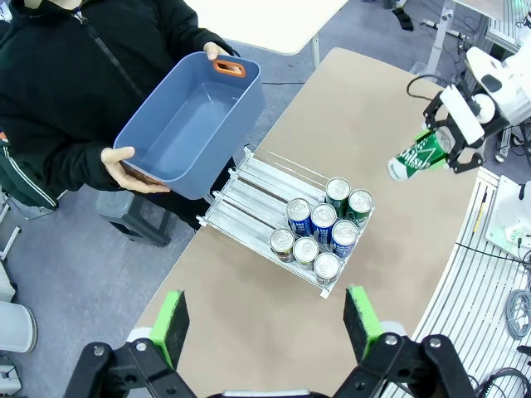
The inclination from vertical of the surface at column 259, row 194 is 87 degrees.
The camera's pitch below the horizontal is 65 degrees.
